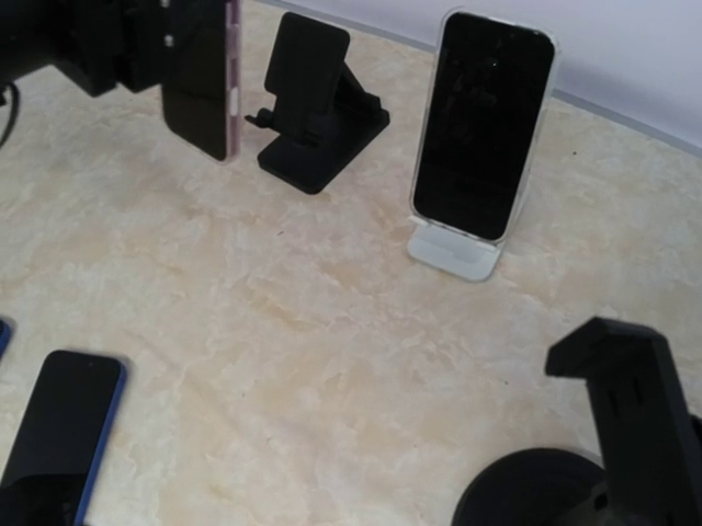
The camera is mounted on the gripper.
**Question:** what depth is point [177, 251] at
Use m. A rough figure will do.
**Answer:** 0.45

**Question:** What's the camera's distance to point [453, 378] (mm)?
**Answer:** 365

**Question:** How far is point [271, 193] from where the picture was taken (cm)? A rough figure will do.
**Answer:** 47

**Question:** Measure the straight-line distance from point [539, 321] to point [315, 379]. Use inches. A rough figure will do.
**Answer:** 6

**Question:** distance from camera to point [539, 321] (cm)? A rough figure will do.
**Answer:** 38

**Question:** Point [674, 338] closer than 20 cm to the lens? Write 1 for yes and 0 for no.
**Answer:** 0

